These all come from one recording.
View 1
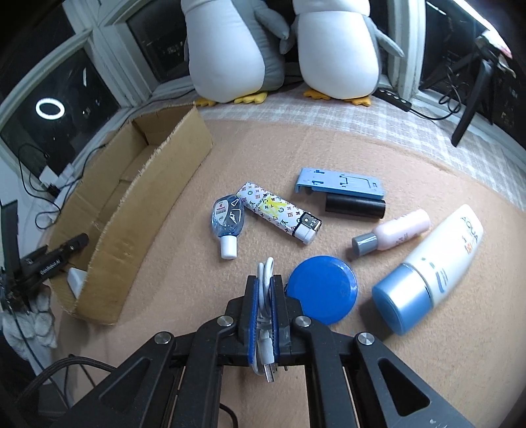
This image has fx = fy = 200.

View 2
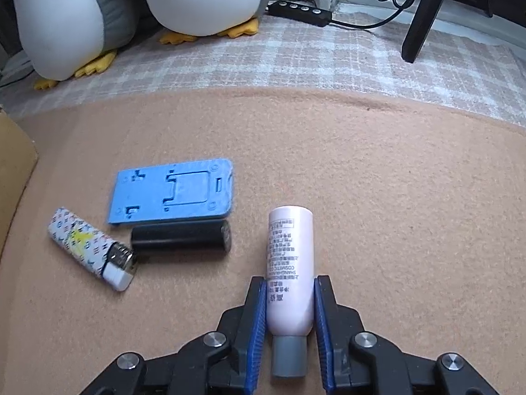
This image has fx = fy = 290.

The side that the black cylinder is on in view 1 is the right.
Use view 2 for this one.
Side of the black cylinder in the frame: left.
